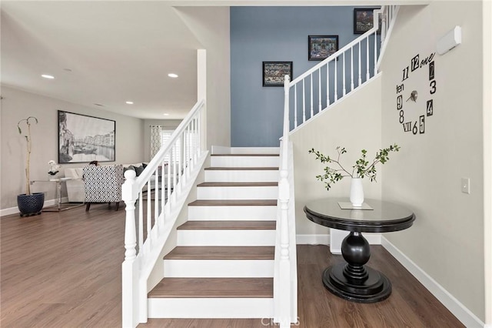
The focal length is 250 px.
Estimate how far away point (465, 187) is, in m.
1.78
